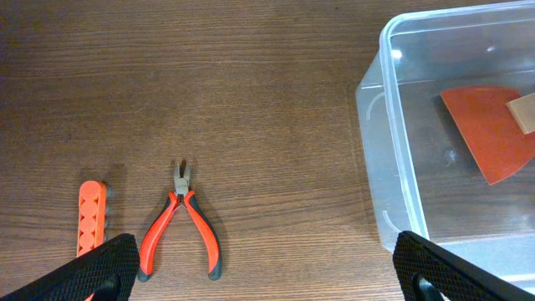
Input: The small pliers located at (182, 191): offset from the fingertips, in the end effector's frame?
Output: left by 8.1 centimeters, down by 7.5 centimeters, forward by 14.2 centimeters
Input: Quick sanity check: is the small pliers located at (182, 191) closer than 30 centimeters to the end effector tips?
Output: yes
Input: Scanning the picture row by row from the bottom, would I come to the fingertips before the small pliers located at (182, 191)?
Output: yes
